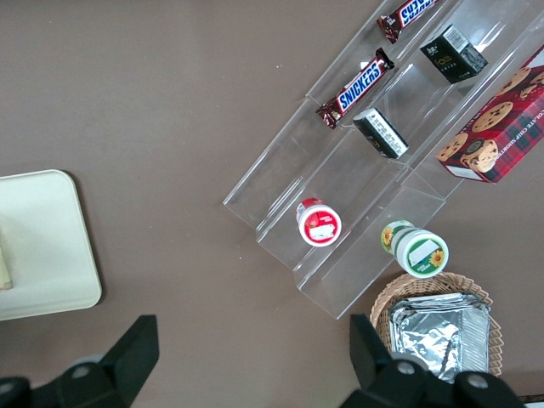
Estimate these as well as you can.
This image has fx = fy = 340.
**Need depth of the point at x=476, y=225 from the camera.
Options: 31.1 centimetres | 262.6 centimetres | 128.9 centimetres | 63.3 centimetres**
63.3 centimetres

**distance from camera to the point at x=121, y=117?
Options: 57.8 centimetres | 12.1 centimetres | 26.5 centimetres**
57.8 centimetres

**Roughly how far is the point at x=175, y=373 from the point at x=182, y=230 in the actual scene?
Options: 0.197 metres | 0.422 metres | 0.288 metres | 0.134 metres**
0.288 metres

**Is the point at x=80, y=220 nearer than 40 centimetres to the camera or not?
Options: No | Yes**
No

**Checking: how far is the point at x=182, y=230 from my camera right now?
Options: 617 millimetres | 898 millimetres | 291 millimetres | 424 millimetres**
617 millimetres

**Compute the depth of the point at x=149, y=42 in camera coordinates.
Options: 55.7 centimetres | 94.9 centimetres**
55.7 centimetres

